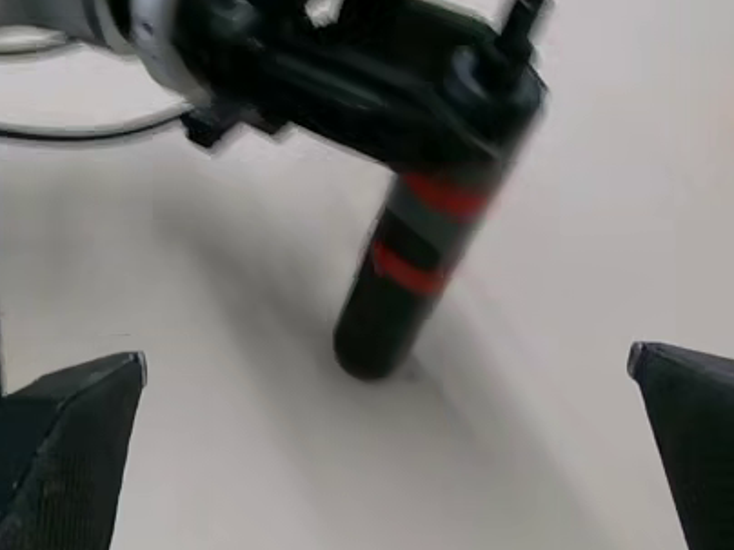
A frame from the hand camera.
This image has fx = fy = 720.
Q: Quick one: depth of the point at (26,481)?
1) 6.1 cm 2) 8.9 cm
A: 1
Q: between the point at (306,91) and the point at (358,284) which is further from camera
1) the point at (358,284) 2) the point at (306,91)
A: 1
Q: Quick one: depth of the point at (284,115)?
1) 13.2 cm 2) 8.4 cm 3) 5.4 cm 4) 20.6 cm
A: 4
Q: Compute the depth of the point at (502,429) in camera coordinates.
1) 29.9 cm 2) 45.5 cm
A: 1
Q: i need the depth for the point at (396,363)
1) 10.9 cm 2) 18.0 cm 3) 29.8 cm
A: 3
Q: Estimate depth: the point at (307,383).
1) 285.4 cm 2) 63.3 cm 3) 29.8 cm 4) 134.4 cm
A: 3
